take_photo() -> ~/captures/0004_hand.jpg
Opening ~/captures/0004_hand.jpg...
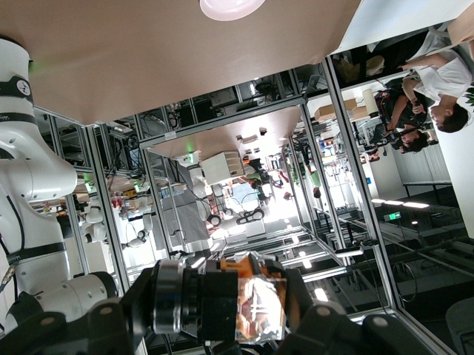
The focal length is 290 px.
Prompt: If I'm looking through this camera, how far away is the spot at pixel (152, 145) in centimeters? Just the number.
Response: 204.8

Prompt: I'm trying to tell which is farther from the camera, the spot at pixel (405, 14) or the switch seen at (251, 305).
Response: spot at pixel (405, 14)

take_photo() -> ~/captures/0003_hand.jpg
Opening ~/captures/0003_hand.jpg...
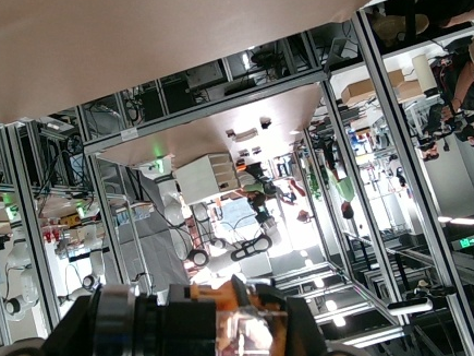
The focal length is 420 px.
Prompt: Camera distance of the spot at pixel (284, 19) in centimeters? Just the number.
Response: 117.8

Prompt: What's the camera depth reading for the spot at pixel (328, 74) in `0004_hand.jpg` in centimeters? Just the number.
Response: 127.4

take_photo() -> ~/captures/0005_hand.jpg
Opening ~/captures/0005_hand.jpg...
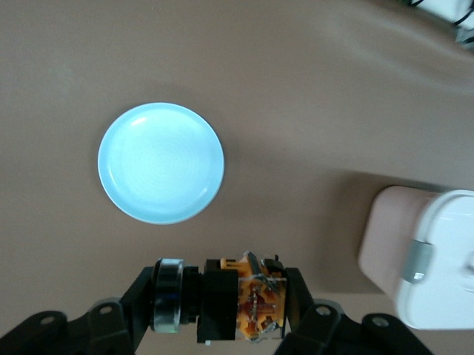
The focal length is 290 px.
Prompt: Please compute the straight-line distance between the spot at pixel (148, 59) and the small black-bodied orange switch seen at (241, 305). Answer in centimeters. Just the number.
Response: 39.0

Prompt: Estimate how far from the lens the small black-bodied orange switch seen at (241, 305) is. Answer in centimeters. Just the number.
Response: 13.8

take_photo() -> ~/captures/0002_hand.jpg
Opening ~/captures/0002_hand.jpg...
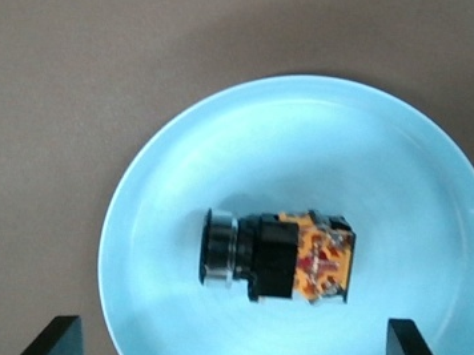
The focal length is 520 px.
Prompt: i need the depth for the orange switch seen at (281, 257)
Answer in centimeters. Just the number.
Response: 22.4

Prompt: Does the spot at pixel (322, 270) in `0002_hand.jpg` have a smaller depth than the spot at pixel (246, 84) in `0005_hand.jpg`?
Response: Yes.

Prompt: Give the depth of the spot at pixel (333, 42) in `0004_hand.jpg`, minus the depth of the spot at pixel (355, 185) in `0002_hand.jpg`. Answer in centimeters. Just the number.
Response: 91.7

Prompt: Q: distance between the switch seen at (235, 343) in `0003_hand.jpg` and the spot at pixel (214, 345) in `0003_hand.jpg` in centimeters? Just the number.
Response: 0.8

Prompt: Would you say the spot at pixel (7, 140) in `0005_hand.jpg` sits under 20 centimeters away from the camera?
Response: No.

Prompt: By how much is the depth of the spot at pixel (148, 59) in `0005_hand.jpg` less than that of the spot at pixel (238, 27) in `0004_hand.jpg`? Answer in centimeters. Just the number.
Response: 47.1

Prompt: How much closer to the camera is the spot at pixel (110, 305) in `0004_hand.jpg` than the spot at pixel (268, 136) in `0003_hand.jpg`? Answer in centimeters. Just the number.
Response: 277.8

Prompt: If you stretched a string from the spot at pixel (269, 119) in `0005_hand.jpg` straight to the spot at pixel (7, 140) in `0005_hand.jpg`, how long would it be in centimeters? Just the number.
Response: 38.4

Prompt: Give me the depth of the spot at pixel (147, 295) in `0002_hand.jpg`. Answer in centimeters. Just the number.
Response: 25.4

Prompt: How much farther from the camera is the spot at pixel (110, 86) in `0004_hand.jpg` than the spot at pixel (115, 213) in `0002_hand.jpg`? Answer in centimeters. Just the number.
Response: 80.5

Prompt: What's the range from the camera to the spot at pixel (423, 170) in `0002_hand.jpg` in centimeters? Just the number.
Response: 23.4

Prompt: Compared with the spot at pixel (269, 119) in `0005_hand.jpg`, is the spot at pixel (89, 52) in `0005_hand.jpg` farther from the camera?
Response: No.

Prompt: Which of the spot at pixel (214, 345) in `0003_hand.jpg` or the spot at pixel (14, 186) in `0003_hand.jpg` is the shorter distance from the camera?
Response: spot at pixel (214, 345) in `0003_hand.jpg`

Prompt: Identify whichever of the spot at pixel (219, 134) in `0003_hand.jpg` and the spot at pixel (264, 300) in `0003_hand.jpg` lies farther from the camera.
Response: spot at pixel (219, 134) in `0003_hand.jpg`

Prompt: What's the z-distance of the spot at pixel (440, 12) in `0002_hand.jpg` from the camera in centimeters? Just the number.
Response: 22.9

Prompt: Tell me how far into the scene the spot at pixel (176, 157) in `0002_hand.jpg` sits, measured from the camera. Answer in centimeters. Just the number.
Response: 23.9

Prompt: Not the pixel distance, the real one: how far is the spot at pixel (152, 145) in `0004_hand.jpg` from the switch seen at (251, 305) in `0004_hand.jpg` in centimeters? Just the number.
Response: 203.4

